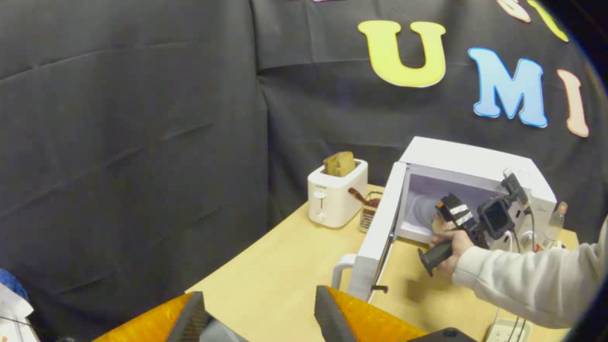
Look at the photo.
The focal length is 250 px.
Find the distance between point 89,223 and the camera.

52.7 centimetres.

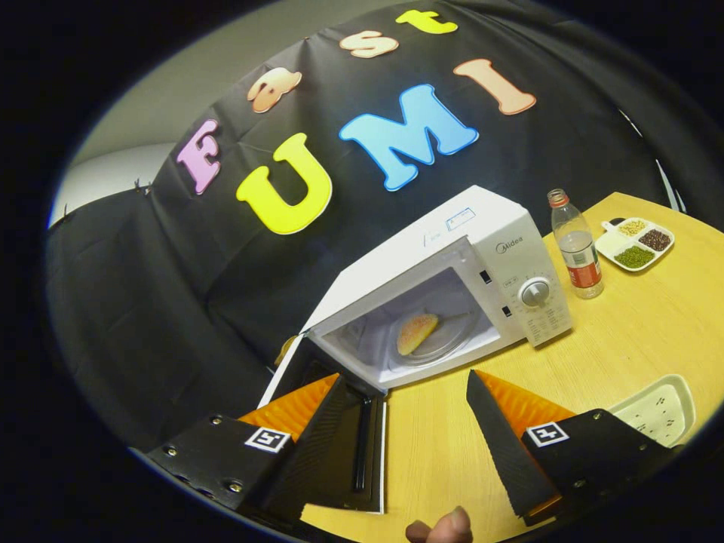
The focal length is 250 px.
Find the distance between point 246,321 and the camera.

86.6 centimetres.

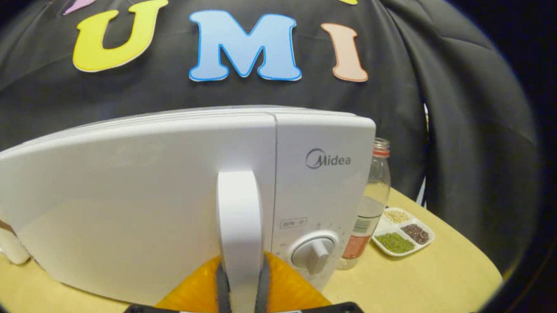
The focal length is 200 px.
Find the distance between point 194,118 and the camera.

10.2 centimetres.

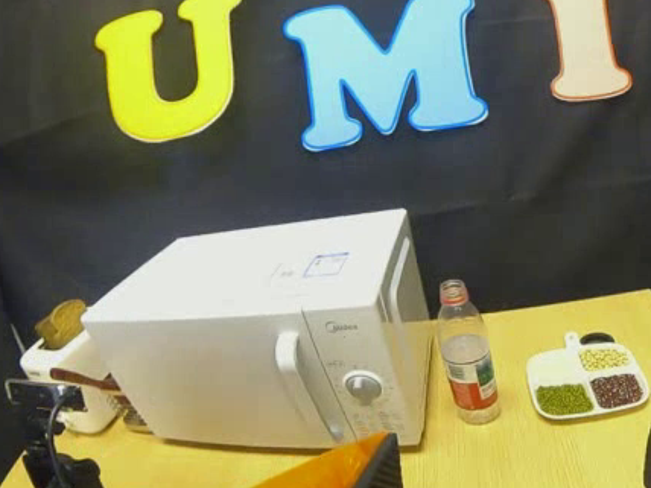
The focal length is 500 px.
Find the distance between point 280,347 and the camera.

48.8 centimetres.

